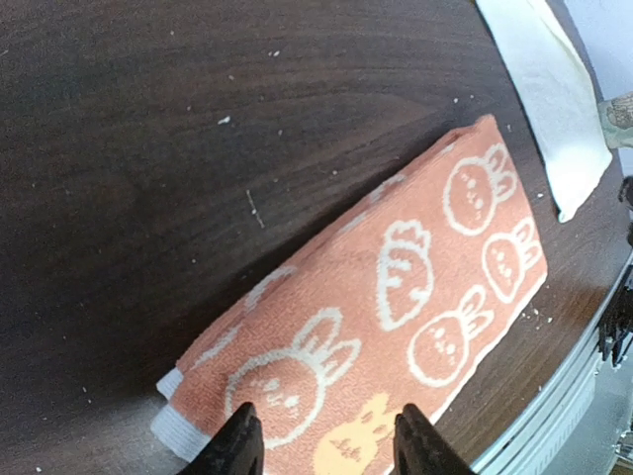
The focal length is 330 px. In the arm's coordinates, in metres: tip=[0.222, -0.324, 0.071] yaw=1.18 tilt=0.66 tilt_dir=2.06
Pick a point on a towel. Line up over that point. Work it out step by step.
Towel: at (381, 317)
Spot straight below the gripper: (285, 381)
Gap right in the image ~ 0.049 m
Gap up in the image ~ 0.023 m
Image right, in the arm's axes = (cos(yaw), sin(yaw)) = (cos(1.18), sin(1.18)) = (0.381, 0.925)
Image up, in the arm's axes = (-sin(yaw), cos(yaw)) = (-0.925, 0.381)
Move = gap right * image right + gap up * image up = 0.049 * (0.381, 0.925) + 0.023 * (-0.925, 0.381) = (-0.003, 0.054) m
New position = tip + move = (0.222, -0.324) + (-0.003, 0.054) = (0.219, -0.270) m
Length of the move = sqrt((-0.003)**2 + 0.054**2) = 0.054 m
Lined up to begin with (within 0.02 m)? 0.054 >= 0.02, so no
